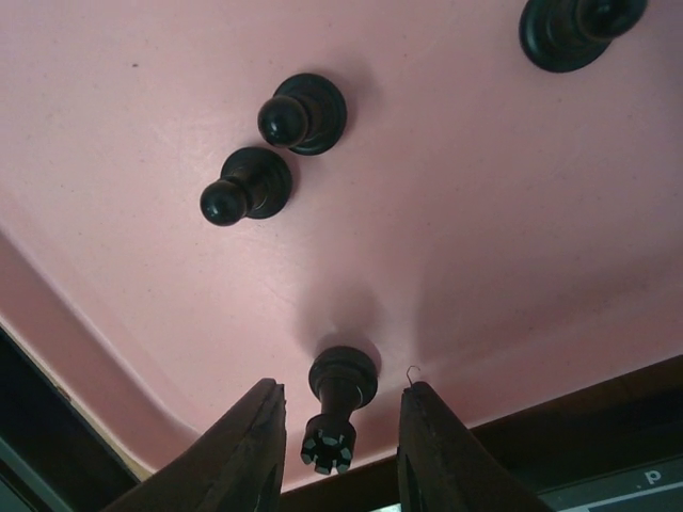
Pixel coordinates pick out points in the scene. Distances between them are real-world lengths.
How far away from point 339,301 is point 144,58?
68 millimetres

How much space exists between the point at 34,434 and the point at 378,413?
134 millimetres

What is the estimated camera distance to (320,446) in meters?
0.085

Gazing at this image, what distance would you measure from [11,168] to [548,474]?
0.491 feet

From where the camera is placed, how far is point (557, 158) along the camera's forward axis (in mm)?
81

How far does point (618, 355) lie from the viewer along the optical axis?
0.283 ft

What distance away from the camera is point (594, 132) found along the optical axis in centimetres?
7.9

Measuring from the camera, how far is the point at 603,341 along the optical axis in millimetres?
90

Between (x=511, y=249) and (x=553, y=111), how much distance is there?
0.028 m

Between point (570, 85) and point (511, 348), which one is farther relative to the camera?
point (511, 348)

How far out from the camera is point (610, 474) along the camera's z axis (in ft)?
0.302

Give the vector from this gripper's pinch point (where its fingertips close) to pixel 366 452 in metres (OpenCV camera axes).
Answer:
(0.005, 0.016, 0.010)

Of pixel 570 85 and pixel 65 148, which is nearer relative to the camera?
pixel 570 85

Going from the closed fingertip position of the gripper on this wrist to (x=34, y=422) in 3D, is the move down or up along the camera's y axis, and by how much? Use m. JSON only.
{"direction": "down", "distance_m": 0.029}

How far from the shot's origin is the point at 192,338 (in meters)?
0.113

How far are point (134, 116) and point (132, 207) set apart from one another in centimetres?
2.2

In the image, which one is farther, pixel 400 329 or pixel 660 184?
pixel 400 329

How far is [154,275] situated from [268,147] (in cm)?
4.7

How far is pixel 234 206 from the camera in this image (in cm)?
7.4

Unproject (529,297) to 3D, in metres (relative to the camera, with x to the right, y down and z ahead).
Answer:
(0.042, 0.009, 0.093)

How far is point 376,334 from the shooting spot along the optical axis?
0.337 feet

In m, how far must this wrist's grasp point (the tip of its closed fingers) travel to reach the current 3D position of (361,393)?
0.006

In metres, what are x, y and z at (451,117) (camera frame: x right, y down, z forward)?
(0.022, -0.027, 0.082)

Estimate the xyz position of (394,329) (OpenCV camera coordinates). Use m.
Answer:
(0.013, 0.018, 0.101)

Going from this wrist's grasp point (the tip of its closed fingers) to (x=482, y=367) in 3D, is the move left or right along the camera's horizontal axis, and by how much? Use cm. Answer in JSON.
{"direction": "right", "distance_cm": 3.3}
